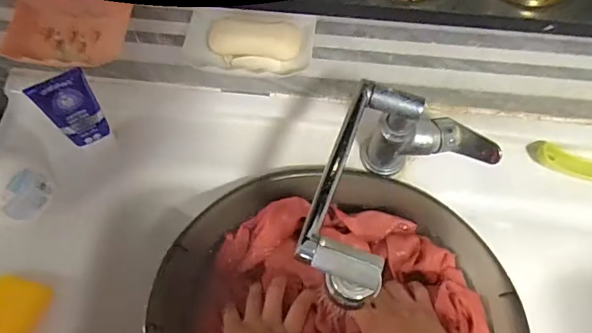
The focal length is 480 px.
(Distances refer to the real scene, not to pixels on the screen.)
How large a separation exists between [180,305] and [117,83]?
286mm

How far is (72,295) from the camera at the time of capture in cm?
52.5

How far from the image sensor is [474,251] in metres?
0.56

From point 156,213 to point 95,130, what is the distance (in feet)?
0.43

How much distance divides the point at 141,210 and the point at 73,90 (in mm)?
173

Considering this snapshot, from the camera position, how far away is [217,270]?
56.5cm

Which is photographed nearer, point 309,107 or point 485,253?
point 485,253

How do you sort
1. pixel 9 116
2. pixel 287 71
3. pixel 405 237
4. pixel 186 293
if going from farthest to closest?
pixel 9 116 > pixel 405 237 > pixel 186 293 > pixel 287 71

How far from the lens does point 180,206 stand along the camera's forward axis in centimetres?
64.8

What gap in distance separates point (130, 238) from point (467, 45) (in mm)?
455

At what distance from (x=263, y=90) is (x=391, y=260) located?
0.868 ft

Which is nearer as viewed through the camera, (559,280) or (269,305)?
(269,305)

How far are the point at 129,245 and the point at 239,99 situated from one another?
0.751 ft

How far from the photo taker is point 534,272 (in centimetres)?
71.1

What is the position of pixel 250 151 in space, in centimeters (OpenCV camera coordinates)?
(-5.9, -2.0, 62.2)

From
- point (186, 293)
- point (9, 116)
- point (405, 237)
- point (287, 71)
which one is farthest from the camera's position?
point (9, 116)

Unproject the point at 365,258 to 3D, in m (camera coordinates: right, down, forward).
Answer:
(0.056, 0.075, 0.387)

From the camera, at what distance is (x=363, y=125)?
24.24 inches

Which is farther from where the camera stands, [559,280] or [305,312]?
[559,280]

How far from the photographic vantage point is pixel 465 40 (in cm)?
50.7

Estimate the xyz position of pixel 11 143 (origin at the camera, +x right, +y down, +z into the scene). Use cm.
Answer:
(-37.2, -3.0, 62.5)

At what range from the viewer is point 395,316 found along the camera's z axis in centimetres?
46.9

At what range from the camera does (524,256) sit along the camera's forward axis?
2.397ft
